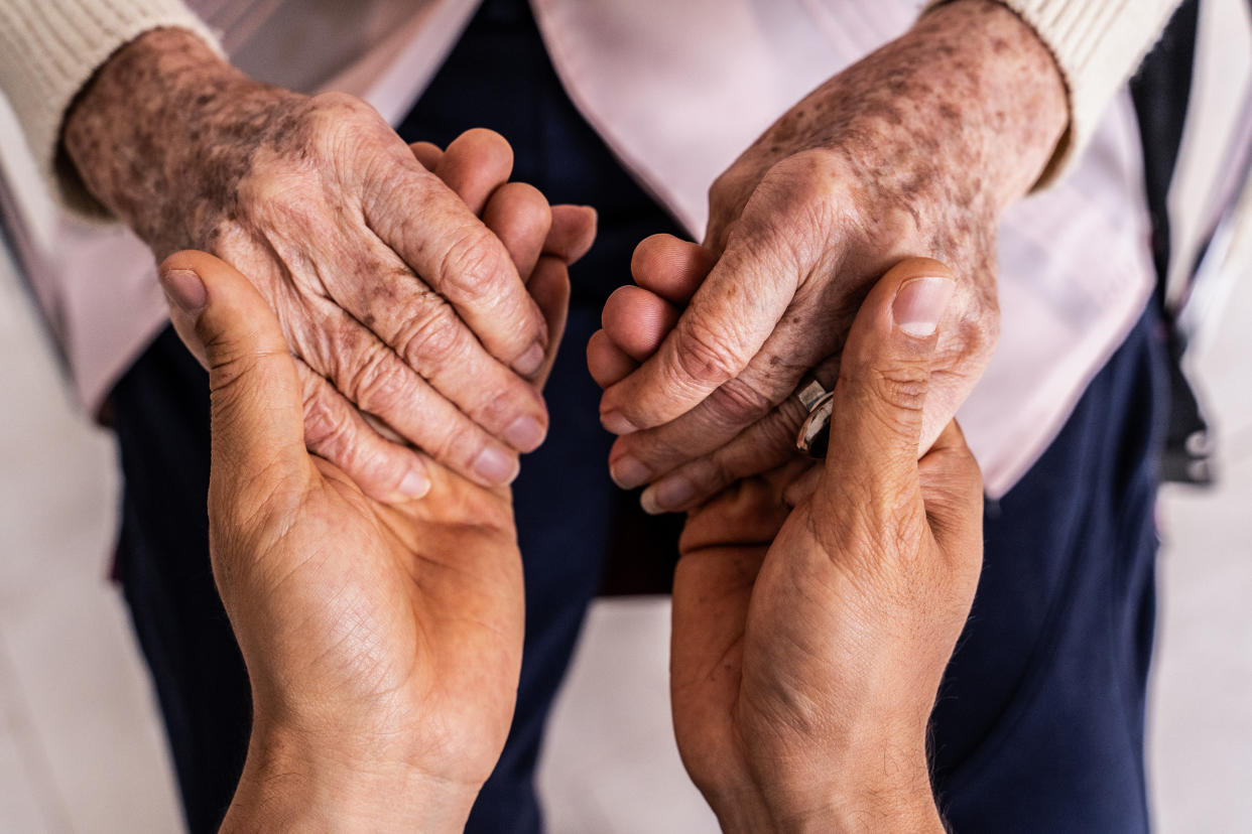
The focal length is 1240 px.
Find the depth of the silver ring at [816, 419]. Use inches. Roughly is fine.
11 inches

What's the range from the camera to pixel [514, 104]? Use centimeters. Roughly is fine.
33 centimeters

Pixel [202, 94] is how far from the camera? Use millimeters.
298 millimeters

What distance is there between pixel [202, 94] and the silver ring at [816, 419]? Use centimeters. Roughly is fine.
17 centimeters

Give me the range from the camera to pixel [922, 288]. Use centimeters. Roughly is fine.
25 centimeters

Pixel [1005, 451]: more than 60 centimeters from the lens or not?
no

